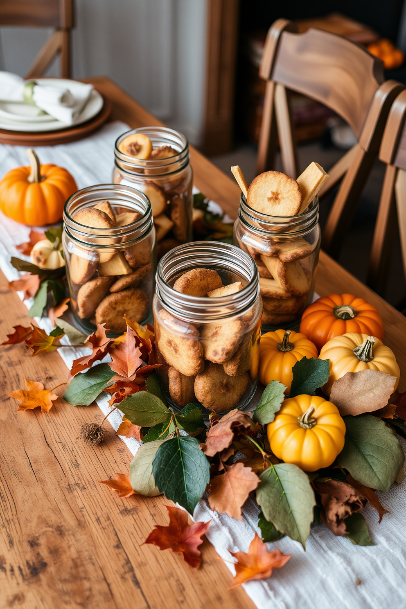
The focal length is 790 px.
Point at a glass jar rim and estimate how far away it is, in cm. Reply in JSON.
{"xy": [198, 260], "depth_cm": 79.4}
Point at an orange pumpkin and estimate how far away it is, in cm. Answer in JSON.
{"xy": [339, 318], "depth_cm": 85.8}
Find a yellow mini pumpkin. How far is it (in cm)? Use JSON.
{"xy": [357, 357], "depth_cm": 78.4}
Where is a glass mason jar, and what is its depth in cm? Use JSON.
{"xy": [208, 328], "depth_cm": 72.7}
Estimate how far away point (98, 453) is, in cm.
77.8
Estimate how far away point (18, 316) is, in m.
0.94
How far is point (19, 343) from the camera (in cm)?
90.0
